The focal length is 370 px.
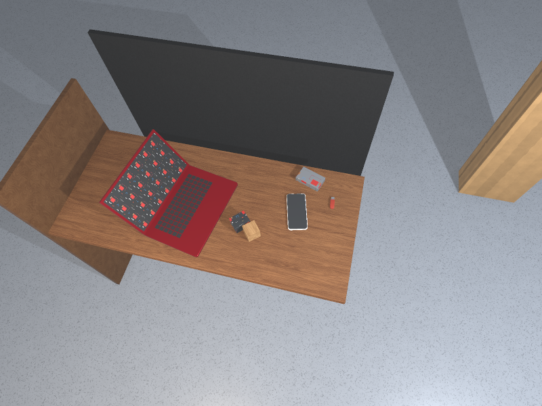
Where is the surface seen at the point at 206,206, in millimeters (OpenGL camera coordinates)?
(-253, -15, -1442)

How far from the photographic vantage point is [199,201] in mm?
1452

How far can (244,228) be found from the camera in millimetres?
1351

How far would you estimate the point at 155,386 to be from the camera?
179.2 centimetres

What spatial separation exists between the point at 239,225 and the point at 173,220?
263 mm

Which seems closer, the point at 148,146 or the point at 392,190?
the point at 148,146

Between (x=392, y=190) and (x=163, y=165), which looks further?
(x=392, y=190)

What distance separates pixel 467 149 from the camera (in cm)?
236.8

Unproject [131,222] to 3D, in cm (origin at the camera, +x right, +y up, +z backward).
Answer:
(-51.1, -7.3, -135.4)

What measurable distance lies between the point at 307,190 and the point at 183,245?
20.57 inches

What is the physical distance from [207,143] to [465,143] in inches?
65.42

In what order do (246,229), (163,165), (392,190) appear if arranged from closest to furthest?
(246,229), (163,165), (392,190)

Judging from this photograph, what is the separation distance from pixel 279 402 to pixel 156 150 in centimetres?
128.2

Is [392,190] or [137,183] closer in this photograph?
[137,183]

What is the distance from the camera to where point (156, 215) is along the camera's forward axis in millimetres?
1432

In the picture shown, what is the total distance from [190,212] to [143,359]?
92.0cm

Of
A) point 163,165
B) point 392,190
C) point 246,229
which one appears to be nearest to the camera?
point 246,229

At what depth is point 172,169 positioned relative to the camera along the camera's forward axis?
1476 mm

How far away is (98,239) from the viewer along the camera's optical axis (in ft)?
4.62

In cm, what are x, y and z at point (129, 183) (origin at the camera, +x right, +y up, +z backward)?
(-51.3, 7.0, -134.0)

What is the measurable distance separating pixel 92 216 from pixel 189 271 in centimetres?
73.2

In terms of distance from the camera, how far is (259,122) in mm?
1680

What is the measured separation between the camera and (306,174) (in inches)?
58.20
